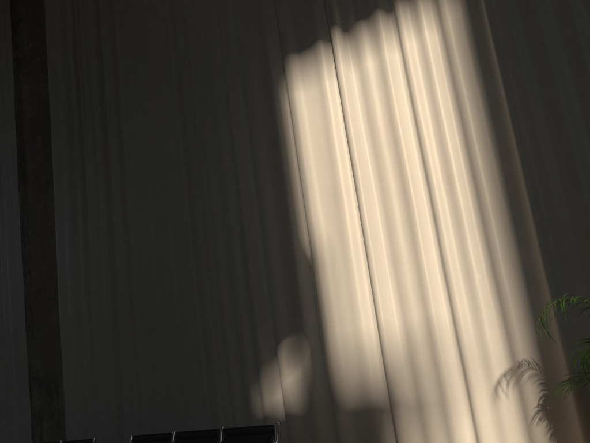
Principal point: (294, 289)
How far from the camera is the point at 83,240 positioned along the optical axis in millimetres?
6863

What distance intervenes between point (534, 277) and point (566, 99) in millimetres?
1357

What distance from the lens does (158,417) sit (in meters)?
5.92

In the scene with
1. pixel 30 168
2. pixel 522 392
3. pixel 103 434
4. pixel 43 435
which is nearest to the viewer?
pixel 522 392

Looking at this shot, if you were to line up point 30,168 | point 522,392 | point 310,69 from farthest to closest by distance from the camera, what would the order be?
point 30,168
point 310,69
point 522,392

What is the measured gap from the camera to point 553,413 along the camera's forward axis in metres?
3.79

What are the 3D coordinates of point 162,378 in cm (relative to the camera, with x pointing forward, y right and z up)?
(596, -156, -104)

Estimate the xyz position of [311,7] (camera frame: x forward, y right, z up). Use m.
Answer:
(5.14, 0.17, 2.86)

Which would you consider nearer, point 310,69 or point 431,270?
point 431,270

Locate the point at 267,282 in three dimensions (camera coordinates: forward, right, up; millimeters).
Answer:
(5319, -294, 75)

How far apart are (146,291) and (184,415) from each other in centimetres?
158

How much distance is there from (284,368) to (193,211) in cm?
219

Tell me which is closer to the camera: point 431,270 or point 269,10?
point 431,270

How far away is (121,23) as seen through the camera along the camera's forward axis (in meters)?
6.84

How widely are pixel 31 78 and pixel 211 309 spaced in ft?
18.6

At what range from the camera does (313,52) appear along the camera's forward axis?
5.13 metres

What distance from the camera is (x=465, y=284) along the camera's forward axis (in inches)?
164

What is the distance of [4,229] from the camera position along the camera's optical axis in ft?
26.6

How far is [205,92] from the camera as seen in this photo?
591 centimetres

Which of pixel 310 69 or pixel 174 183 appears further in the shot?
pixel 174 183

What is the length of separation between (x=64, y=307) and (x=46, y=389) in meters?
1.35

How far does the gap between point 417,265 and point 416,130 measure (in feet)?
3.98

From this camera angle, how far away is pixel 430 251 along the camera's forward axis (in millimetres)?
4366
